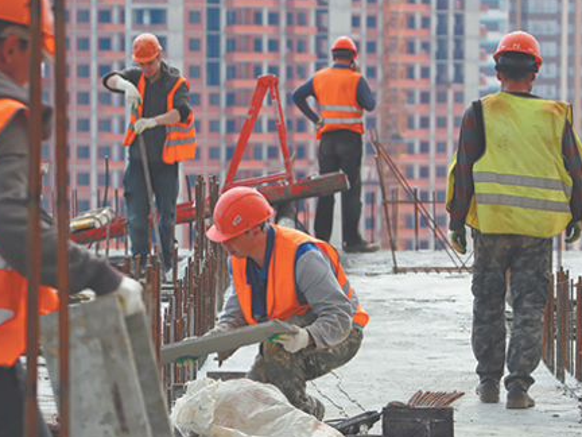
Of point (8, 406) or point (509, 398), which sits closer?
point (8, 406)

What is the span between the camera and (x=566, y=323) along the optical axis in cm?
1285

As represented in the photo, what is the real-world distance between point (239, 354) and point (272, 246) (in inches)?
167

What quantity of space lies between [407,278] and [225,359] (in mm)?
8830

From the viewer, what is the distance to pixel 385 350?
14664 millimetres

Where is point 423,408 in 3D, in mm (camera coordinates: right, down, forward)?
(536, 765, 9632)

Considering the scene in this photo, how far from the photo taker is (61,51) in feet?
12.7

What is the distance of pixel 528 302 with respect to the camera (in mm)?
11210

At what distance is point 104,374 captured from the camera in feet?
14.2

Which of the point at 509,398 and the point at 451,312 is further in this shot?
the point at 451,312

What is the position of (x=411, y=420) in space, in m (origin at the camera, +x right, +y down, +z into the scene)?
(0.49, 0.82, 9.67)

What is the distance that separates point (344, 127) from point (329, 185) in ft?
1.84

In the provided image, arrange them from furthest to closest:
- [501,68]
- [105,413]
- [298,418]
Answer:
[501,68], [298,418], [105,413]

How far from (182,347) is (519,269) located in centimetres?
356

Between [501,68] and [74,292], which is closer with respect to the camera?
[74,292]

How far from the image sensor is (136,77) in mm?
16738

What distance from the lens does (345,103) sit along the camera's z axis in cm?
2117

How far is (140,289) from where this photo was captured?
4559 millimetres

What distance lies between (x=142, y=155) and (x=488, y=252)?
17.7 feet

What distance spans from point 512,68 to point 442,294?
344 inches

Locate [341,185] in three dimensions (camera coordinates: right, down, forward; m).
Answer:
(0.45, -0.30, 21.45)

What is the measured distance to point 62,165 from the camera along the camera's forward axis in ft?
12.6

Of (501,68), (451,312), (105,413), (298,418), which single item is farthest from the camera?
(451,312)
